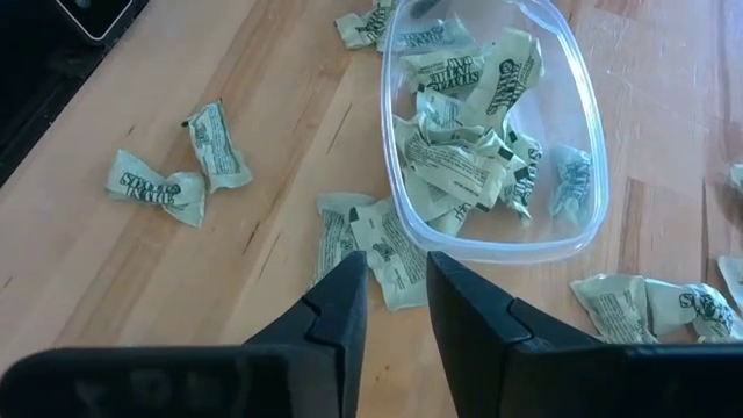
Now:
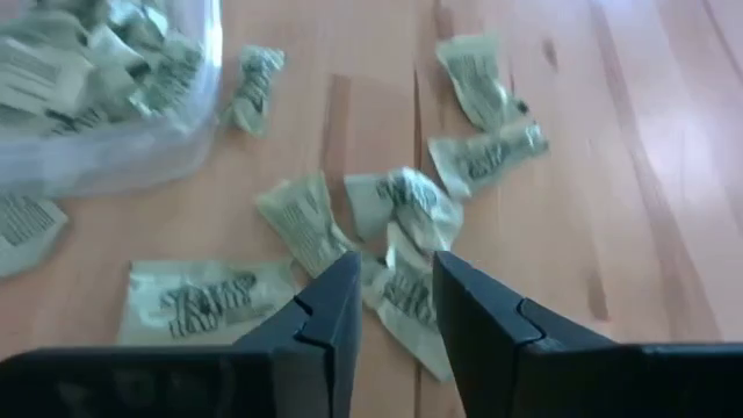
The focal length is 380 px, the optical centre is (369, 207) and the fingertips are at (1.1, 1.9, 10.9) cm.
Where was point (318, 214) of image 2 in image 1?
[633, 310]
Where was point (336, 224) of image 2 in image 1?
[641, 320]
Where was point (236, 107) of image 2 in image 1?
[566, 204]
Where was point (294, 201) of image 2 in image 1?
[611, 294]
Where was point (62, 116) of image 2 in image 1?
[484, 208]
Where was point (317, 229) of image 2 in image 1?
[632, 323]
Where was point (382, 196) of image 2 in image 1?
[684, 307]
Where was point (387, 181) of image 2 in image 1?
[692, 295]
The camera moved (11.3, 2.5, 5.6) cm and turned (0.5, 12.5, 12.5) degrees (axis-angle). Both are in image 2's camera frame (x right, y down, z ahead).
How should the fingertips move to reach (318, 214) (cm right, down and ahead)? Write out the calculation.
Match in image 1: (633, 310)
Lens distortion: small
With the camera's turn undone = (633, 310) rotated by (-0.5, -12.5, -12.5) degrees = (539, 257)
Shift in x = 539 - 318 = 221 px
Pixels from centre = 539 - 369 = 170 px
Depth = (focal length * move right - pixels from centre * move ahead) / shift = (380 * 11.3 - 170 * 5.6) / 221 = (4294 - 952) / 221 = 3342 / 221 = 15.1 cm
Right of the camera = (x - centre x) * depth / focal length = (318 - 369) * 15.1 / 380 = -2.0 cm
Down from the camera = (y - centre y) * depth / focal length = (214 - 207) * 15.1 / 380 = 0.3 cm
Offset = (right, down, depth) - fingertips = (-2.0, 0.3, 15.1) - (1.1, 1.9, 10.9) = (-3.1, -1.6, 4.2) cm
Would the fingertips close on that exact spot? no
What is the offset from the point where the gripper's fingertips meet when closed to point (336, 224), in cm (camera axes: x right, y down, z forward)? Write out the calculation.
Match in image 1: (641, 320)
Lens distortion: small
With the camera's turn undone = (641, 320) rotated by (-0.5, -12.5, -12.5) degrees = (547, 264)
Shift in x = 547 - 336 = 211 px
Pixels from centre = 547 - 369 = 178 px
Depth = (focal length * move right - pixels from centre * move ahead) / shift = (380 * 11.3 - 178 * 5.6) / 211 = (4294 - 996.8) / 211 = 3297.2 / 211 = 15.6 cm
Right of the camera = (x - centre x) * depth / focal length = (336 - 369) * 15.6 / 380 = -1.4 cm
Down from the camera = (y - centre y) * depth / focal length = (224 - 207) * 15.6 / 380 = 0.7 cm
Offset = (right, down, depth) - fingertips = (-1.4, 0.7, 15.6) - (1.1, 1.9, 10.9) = (-2.5, -1.2, 4.7) cm
Would the fingertips close on that exact spot? no
